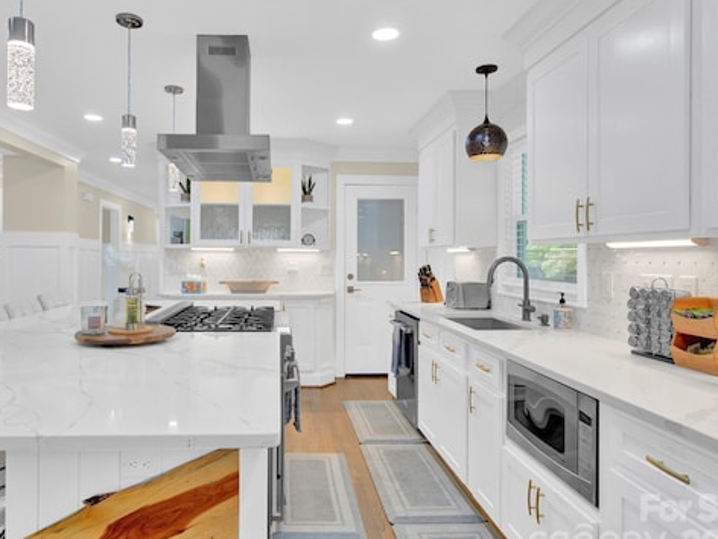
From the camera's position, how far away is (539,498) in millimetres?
1888

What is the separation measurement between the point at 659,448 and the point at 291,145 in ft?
14.3

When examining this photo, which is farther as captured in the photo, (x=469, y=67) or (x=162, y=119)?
(x=162, y=119)

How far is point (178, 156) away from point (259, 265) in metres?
2.81

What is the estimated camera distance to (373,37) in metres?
2.65

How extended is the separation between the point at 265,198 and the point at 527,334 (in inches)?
132

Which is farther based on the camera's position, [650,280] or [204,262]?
[204,262]

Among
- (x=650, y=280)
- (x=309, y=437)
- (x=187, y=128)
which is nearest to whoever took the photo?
(x=650, y=280)

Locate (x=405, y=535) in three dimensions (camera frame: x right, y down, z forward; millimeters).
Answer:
(216, 1301, 2365)

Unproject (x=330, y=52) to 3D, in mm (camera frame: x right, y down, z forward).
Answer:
(-181, -1332, 2832)

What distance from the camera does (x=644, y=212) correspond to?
72.7 inches

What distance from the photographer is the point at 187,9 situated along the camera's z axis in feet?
7.43

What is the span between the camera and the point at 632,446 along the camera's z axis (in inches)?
56.4

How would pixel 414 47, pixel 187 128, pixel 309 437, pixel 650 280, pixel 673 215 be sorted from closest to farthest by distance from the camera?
pixel 673 215 → pixel 650 280 → pixel 414 47 → pixel 309 437 → pixel 187 128

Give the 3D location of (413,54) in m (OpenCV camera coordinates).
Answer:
(0.32, -1.33, 2.91)

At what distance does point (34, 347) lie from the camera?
1.84 m

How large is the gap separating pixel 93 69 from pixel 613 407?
11.2ft

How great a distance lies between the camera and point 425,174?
14.6 feet

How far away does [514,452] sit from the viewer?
2105 millimetres

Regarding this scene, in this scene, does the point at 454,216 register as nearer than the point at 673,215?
No

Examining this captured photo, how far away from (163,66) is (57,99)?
1.27 m

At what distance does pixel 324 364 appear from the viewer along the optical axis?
510cm

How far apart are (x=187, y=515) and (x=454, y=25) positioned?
101 inches
